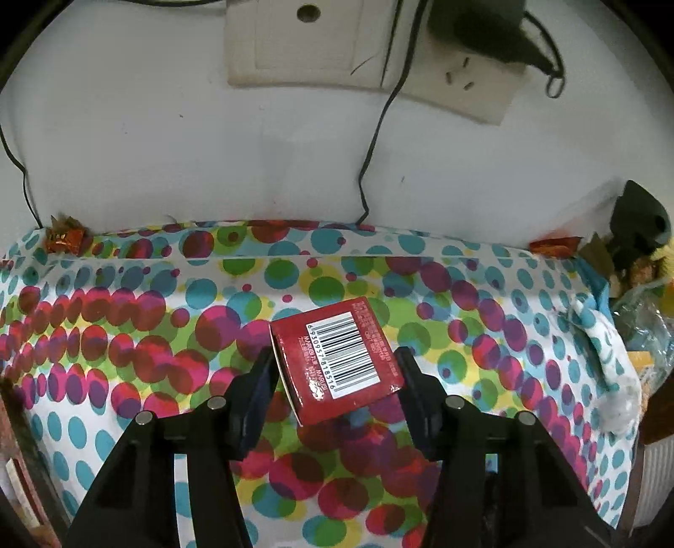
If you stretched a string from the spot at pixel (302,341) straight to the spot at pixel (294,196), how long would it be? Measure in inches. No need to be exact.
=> roughly 5 inches
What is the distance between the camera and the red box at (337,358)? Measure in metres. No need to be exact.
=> roughly 0.10 metres
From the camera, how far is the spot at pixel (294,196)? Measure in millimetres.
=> roughly 185 millimetres
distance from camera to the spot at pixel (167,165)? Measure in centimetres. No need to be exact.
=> roughly 15 centimetres
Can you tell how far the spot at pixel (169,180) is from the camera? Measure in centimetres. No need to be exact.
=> roughly 16 centimetres
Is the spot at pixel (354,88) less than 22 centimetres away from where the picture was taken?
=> yes
